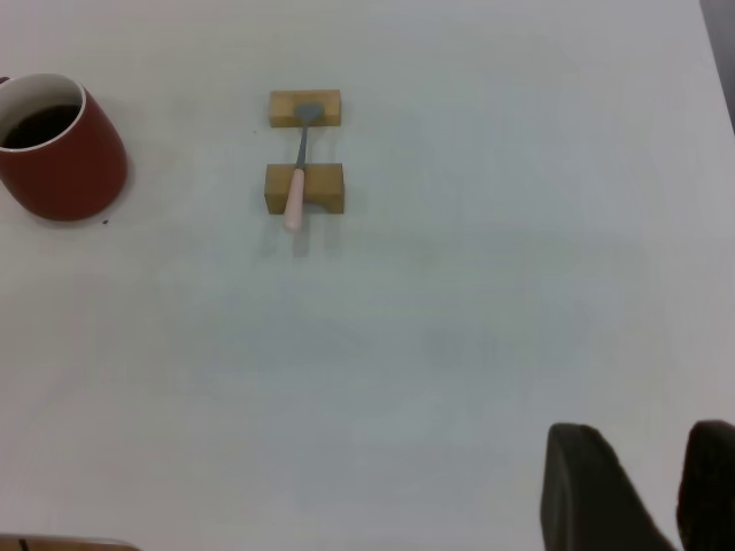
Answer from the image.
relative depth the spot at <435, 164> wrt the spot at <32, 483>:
4.5 inches
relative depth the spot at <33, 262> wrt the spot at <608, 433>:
2.9 inches
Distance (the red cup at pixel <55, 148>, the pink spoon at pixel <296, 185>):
6.7 inches
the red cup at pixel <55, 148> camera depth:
19.5 inches
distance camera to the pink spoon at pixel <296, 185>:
20.9 inches
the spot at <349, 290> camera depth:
20.5 inches
